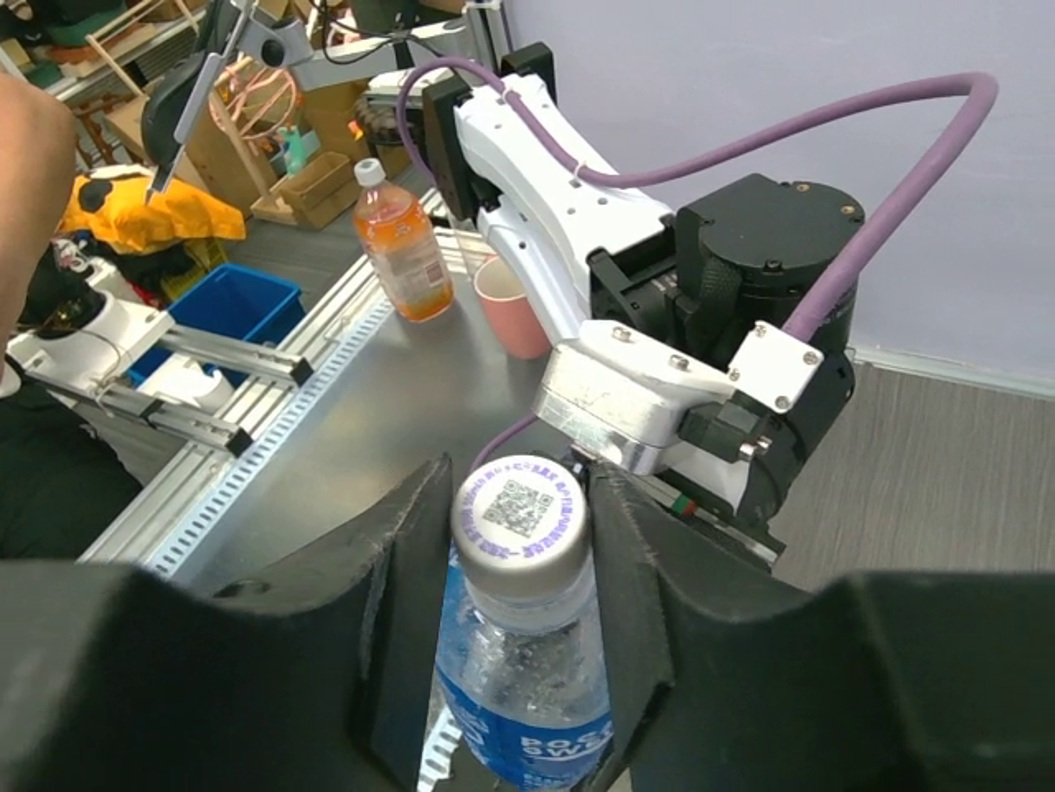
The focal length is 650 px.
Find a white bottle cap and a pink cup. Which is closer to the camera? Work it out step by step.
White bottle cap: at (518, 520), depth ≈ 13.0 cm
Pink cup: at (506, 309), depth ≈ 68.6 cm
Compare the depths: 13.0 < 68.6
Closer to the camera: white bottle cap
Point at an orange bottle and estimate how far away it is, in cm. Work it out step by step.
Location: (393, 226)
Edges: (360, 162), (436, 314)
Size in pixels = √((436 − 360)² + (314 − 162)²) = 170 px
Physical size ≈ 20.1 cm
Distance = focal length × physical size / size in pixels = 650 × 20.1 / 170 = 76.9 cm
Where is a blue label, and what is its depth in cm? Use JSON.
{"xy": [533, 758], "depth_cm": 16.9}
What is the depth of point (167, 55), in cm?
292.6
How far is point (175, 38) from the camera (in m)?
2.928
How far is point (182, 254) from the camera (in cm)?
226.1
